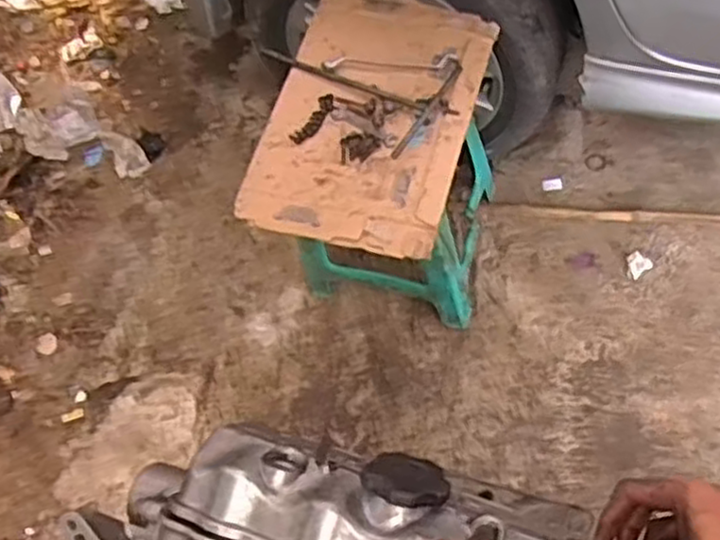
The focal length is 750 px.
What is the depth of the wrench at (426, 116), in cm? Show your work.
Edge pixels: (461, 65), (396, 158)
True size across the line of sight ≈ 16.2 cm
Size in the image = √((461 - 396)² + (158 - 65)²) = 113 px
Distance = focal length × true size / size in the image = 750 × 16.2 / 113 = 107.5 cm
